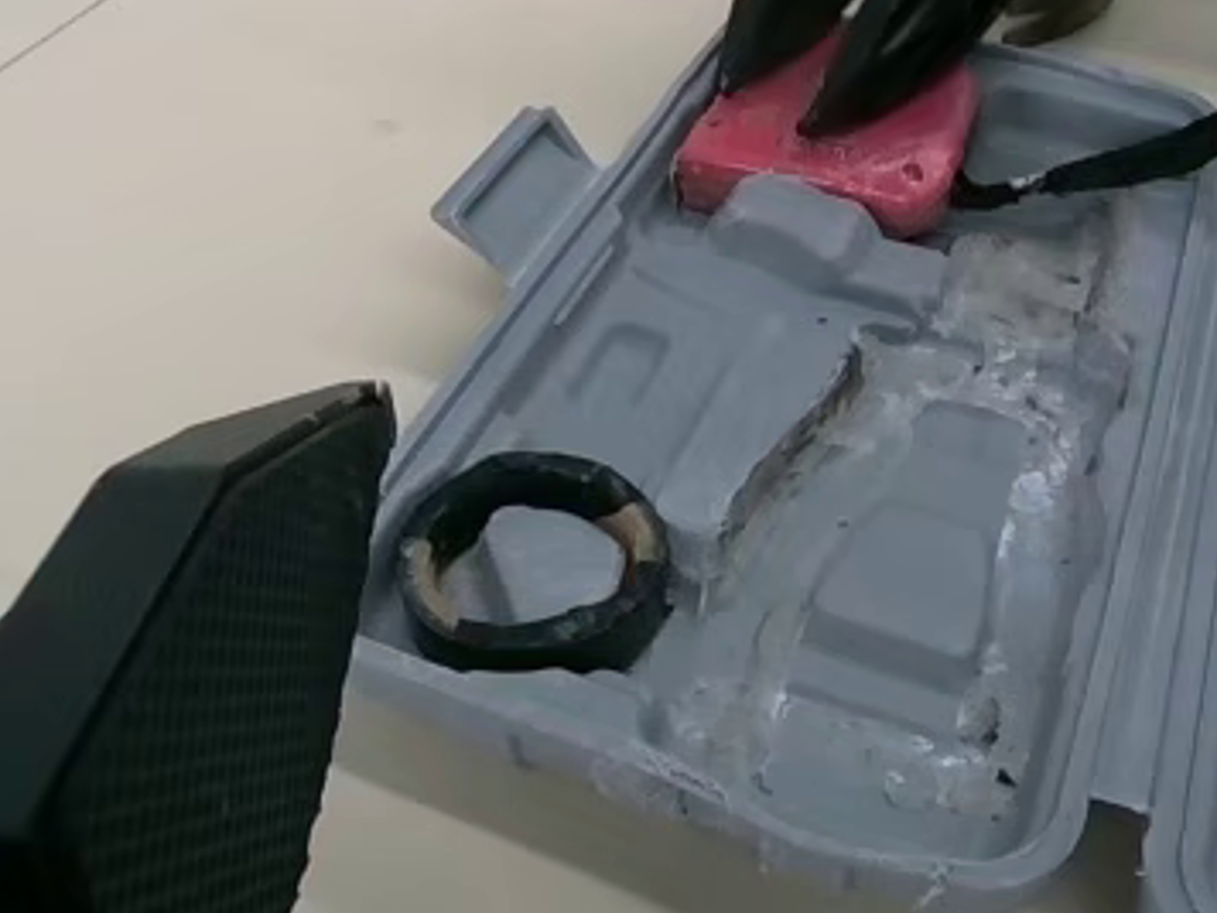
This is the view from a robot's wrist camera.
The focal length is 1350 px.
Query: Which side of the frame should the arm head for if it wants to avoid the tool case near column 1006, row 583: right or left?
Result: Left
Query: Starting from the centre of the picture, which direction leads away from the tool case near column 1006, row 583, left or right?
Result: Left
